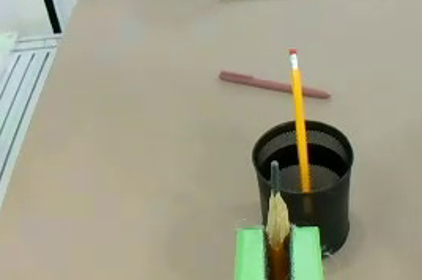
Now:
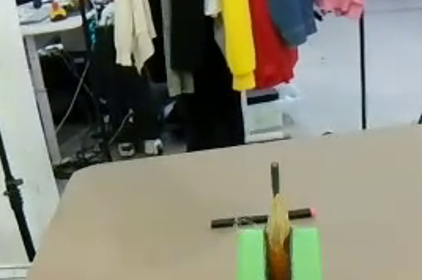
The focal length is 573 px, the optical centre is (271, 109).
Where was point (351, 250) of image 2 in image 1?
[329, 21]
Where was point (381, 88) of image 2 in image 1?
out of view
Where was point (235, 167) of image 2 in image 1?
out of view
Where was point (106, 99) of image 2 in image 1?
out of view
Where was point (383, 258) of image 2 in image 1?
[354, 30]
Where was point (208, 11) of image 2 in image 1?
out of view
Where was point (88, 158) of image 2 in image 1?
out of view
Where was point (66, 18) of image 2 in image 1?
out of view
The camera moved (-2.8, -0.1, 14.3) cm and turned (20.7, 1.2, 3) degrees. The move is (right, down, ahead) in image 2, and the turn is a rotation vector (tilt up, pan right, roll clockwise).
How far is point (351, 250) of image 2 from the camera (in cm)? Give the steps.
Match in image 1: (329, 21)
Lens distortion: too large to triangulate
Depth by eye ~ 64.7 cm
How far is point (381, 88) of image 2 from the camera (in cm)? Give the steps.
Match in image 1: out of view, so can't triangulate
Depth by eye ~ 386.8 cm
